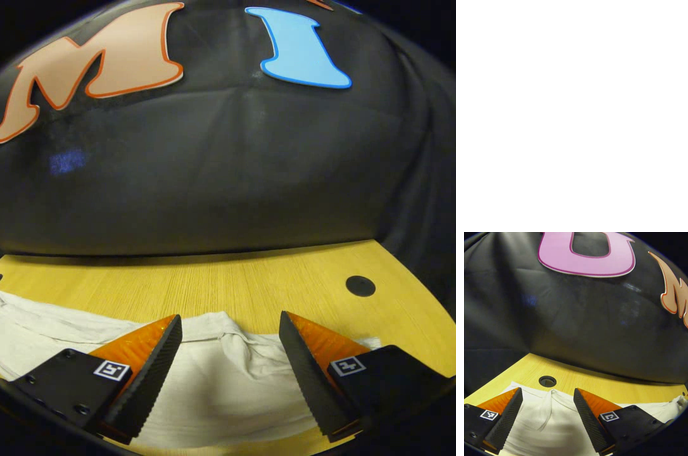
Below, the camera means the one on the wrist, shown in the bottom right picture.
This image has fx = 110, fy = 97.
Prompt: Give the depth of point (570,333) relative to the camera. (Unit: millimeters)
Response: about 360mm

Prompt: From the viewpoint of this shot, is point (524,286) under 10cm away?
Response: no

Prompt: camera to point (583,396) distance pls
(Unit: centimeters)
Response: about 11.5cm

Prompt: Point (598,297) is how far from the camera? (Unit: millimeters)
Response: about 282mm

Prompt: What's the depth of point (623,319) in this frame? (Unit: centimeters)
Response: about 30.7cm

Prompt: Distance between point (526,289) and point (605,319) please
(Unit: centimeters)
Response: about 27.9cm

